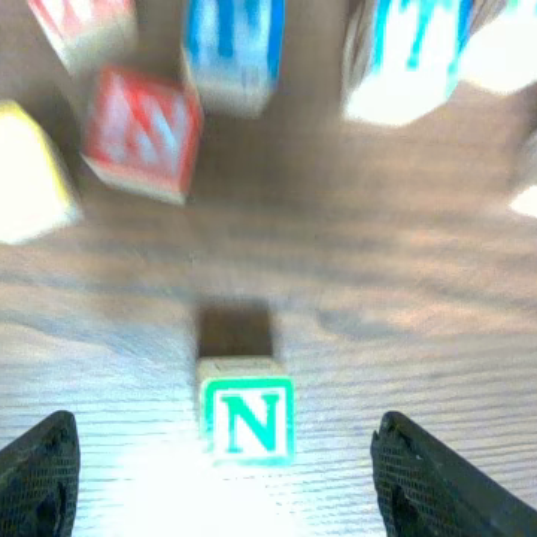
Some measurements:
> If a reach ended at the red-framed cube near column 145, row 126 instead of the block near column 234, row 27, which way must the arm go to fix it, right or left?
right
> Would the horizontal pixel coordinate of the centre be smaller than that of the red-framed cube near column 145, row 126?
no
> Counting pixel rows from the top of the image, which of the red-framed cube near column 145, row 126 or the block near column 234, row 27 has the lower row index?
the block
